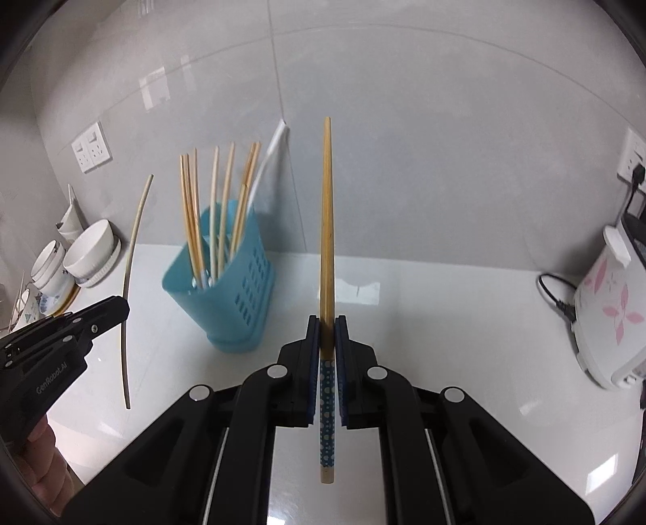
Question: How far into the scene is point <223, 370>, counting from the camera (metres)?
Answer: 0.287 meters

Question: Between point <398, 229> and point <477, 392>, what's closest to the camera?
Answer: point <477, 392>

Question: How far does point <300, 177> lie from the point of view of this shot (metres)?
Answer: 0.320 meters

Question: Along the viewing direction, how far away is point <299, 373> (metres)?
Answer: 0.084 meters

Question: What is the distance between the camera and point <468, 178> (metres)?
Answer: 0.269 meters

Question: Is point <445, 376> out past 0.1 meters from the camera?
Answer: yes

